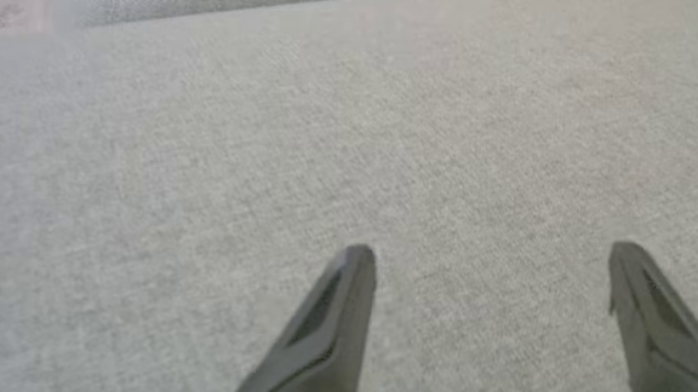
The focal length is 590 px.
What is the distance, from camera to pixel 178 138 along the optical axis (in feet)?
0.67

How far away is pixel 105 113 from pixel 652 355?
19.8 cm

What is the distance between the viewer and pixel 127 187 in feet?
0.60

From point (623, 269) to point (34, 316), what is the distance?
12.6 centimetres

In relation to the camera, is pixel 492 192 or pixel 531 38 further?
pixel 531 38

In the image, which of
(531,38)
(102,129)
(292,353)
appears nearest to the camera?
(292,353)

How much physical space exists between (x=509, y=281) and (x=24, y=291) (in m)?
0.11

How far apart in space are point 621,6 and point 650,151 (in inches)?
6.91

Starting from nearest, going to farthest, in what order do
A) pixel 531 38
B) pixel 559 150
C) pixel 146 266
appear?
pixel 146 266 → pixel 559 150 → pixel 531 38

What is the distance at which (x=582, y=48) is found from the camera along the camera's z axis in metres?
0.26

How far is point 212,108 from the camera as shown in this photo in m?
0.22

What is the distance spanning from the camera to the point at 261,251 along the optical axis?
0.16 meters

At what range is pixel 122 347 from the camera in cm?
13.8

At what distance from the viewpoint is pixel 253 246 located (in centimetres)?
16.0

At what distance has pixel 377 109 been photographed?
0.701 ft

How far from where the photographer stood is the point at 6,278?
0.513 ft

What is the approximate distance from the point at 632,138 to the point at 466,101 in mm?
62

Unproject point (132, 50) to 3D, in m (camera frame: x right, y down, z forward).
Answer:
(-0.088, -0.060, 0.274)

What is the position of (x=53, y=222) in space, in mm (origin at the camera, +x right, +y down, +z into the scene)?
(-75, 7, 173)

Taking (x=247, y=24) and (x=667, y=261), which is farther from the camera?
(x=247, y=24)

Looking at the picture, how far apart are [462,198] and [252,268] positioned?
6.1cm

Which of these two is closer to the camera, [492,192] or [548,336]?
[548,336]

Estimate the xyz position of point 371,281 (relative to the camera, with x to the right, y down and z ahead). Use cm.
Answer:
(0.4, 1.4, 10.1)
